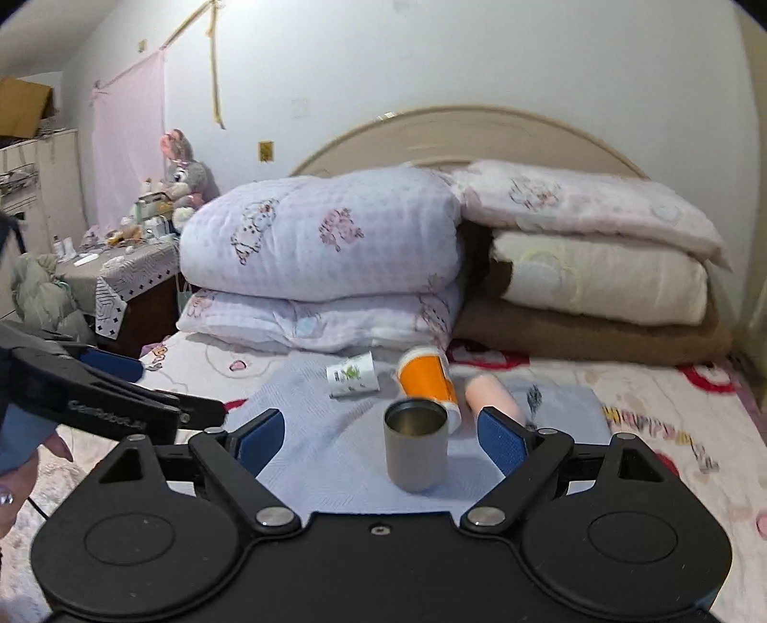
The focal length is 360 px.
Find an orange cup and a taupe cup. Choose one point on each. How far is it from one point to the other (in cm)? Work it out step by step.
Orange cup: pixel (422, 368), depth ≈ 54.3 cm
Taupe cup: pixel (413, 422), depth ≈ 41.6 cm
Offset across the image ≈ 5.8 cm
Depth offset = 54.3 − 41.6 = 12.7 cm
Total distance = √(offset across the image² + depth offset²) = √(5.8² + 12.7²) = 14.0 cm
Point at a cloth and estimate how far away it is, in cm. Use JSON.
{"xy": [379, 230], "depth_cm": 58.0}
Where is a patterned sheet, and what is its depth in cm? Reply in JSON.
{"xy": [651, 409], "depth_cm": 49.8}
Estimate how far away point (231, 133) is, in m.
1.26
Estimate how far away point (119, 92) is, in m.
1.33
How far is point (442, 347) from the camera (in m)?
0.66
